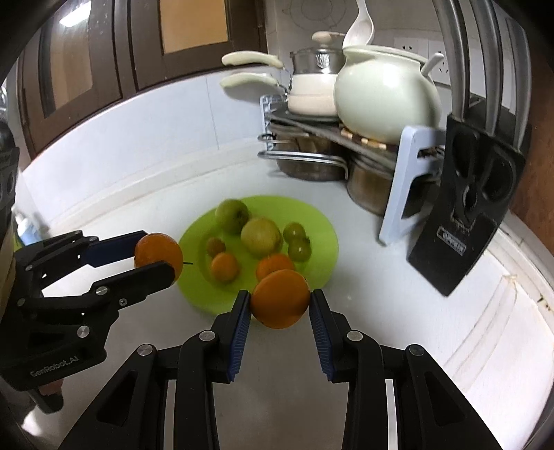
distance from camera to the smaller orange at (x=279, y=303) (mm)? Approximately 108 millimeters
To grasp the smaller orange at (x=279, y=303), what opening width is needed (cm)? Approximately 3.2 centimeters
